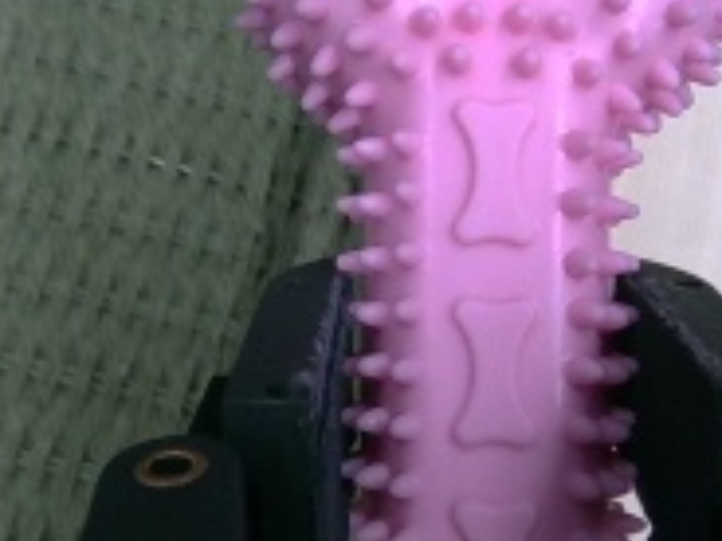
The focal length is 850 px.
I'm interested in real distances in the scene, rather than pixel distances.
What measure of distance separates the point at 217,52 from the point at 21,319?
109mm

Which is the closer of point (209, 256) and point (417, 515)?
point (417, 515)

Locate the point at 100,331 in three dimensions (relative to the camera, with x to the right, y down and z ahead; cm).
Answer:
(-8.4, 2.0, 28.0)

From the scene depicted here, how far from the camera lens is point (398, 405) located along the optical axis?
0.245 ft

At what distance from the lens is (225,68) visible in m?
0.288

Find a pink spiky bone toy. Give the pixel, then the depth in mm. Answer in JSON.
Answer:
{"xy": [500, 276], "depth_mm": 75}

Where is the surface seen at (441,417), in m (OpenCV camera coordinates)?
(0.007, 0.013, 0.074)

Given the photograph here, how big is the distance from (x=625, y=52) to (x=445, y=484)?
0.137ft

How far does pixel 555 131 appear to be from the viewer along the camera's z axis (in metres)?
0.076

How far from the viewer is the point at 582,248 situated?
7.5cm

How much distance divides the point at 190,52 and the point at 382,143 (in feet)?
0.750

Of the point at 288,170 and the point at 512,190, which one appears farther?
the point at 288,170

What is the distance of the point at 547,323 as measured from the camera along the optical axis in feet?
0.245

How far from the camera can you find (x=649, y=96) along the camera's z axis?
0.256 ft

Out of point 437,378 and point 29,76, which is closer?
point 437,378

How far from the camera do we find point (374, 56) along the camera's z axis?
0.077 meters

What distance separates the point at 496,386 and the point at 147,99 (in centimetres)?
23.9

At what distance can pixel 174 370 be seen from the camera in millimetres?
277
